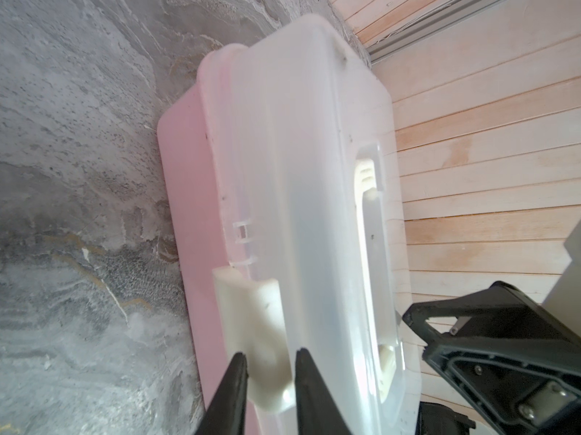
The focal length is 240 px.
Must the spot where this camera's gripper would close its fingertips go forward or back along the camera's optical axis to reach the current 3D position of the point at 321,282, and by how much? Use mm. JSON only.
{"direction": "forward", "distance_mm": 23}

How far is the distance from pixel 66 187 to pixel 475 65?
816mm

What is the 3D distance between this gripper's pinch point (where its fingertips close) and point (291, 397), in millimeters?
15

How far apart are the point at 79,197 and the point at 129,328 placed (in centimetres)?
8.0

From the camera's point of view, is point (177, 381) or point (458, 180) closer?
point (177, 381)

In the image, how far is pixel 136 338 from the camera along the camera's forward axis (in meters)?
0.149

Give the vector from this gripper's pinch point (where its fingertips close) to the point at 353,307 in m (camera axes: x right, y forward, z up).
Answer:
(0.037, 0.023, 0.014)

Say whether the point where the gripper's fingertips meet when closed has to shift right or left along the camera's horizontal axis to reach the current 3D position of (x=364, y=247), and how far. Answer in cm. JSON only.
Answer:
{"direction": "right", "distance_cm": 4.5}

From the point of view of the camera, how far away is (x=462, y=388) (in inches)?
6.27

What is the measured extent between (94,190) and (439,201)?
2.484 feet

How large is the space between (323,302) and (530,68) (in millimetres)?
762

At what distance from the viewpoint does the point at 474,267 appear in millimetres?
668

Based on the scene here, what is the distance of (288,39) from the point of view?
0.357 feet

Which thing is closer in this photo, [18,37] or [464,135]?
[18,37]

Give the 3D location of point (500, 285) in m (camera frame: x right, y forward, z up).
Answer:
(0.160, 0.200, -0.049)

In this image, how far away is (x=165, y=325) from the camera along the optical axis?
0.165m

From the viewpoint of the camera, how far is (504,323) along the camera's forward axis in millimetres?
181

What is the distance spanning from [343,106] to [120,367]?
18.6cm

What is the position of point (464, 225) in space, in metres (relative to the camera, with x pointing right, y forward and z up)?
(0.446, 0.670, -0.021)

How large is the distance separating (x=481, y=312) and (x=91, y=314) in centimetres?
24.9

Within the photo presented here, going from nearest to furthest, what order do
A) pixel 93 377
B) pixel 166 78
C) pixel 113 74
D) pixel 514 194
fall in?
pixel 93 377 < pixel 113 74 < pixel 166 78 < pixel 514 194

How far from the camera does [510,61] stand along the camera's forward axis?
597mm

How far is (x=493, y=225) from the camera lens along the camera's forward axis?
64.1 centimetres

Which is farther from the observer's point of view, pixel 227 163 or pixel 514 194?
pixel 514 194

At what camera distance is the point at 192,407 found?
0.175 meters

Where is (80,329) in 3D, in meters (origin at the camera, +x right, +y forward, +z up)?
(-0.117, 0.126, -0.059)

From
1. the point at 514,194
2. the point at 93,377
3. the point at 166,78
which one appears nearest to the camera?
the point at 93,377
